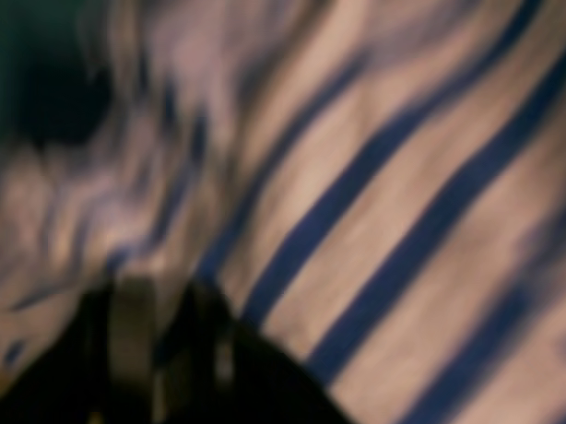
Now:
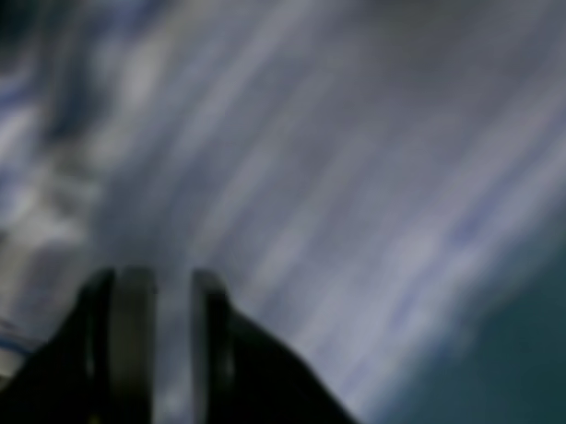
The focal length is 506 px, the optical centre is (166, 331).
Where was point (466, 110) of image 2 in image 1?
out of view
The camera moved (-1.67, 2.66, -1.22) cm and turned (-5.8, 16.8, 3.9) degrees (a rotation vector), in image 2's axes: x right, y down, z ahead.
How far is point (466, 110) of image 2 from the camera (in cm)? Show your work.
In image 1: out of view, so can't triangulate
Estimated depth ≈ 16.0 cm
